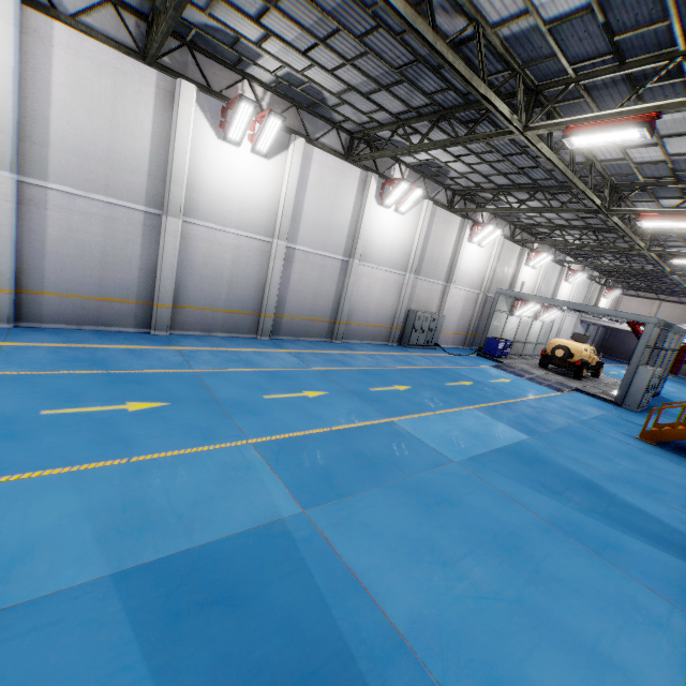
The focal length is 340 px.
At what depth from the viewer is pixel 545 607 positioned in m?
4.40

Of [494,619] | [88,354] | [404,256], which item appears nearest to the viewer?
[494,619]

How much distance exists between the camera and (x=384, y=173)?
633 inches

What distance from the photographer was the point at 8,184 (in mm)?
8812

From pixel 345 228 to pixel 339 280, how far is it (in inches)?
92.3

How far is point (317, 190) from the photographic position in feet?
46.9

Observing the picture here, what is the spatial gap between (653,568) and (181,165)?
14849mm

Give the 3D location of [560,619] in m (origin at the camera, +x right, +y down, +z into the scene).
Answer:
(2.71, 3.44, 4.28)

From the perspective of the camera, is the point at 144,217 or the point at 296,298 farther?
the point at 296,298

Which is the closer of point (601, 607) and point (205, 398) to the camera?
point (601, 607)

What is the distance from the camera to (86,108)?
30.9 ft

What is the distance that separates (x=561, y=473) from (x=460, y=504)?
12.5ft

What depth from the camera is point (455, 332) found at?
2353 centimetres

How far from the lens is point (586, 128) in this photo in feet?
25.5

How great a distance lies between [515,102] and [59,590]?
1367 centimetres

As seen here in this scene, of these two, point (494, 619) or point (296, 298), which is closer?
point (494, 619)

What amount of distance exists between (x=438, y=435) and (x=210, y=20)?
12587mm

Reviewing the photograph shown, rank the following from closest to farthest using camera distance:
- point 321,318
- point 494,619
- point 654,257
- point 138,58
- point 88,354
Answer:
point 494,619 → point 88,354 → point 138,58 → point 321,318 → point 654,257

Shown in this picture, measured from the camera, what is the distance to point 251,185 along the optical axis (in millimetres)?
12641

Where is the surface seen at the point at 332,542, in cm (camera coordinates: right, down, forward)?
(-14, 272, 467)

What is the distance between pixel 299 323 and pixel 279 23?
10.0 m

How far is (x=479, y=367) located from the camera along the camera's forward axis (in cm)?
1909

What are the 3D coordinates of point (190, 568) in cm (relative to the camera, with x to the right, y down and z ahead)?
(-172, 254, 386)
